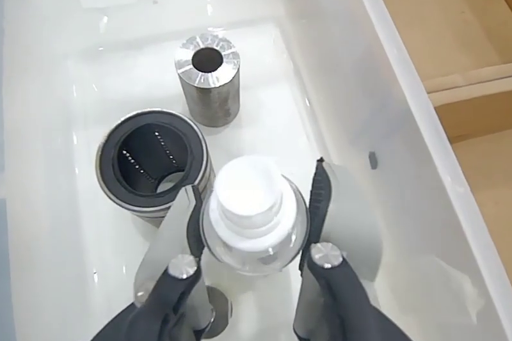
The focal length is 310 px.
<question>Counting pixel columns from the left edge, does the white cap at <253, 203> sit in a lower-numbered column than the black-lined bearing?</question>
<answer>no</answer>
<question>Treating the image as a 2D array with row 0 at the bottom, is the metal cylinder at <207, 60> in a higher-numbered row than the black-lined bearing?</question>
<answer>yes</answer>
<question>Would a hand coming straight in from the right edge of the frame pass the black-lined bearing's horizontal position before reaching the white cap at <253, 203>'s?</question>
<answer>no</answer>
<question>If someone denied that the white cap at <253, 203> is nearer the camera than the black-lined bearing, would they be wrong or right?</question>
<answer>wrong</answer>
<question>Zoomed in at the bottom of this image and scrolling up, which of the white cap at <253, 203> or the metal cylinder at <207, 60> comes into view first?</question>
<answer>the white cap</answer>
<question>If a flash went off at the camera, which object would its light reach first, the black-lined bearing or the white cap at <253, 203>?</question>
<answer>the white cap</answer>
